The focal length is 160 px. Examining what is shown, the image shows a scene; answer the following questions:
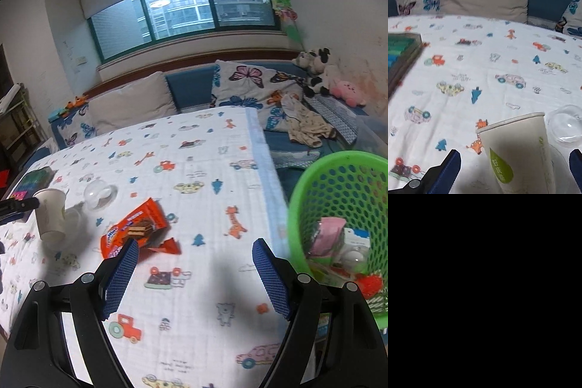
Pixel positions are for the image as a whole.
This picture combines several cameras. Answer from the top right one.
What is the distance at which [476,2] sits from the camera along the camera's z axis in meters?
0.883

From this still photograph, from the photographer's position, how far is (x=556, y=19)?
0.968m

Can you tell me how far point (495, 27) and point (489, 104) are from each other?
25.5 cm

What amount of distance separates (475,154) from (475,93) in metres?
0.102

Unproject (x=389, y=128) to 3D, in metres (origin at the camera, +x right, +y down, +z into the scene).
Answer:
(-0.151, 0.045, 0.213)

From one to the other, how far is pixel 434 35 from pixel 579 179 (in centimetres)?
40.8

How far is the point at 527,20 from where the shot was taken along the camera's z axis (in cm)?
101.1

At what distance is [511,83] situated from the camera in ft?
0.894

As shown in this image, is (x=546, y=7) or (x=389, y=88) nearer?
(x=389, y=88)

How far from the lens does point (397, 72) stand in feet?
0.868

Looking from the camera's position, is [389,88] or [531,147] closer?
[531,147]

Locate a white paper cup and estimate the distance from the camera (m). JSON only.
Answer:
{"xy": [520, 158], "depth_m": 0.123}

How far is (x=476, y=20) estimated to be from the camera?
0.430 metres

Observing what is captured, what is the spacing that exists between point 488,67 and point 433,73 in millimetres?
104

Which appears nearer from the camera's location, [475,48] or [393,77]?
[393,77]

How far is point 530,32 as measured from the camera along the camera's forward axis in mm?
404

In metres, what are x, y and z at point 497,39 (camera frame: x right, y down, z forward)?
(0.027, -0.138, 0.365)

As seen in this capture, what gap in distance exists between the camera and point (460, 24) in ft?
1.351

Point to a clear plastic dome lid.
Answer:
(566, 125)
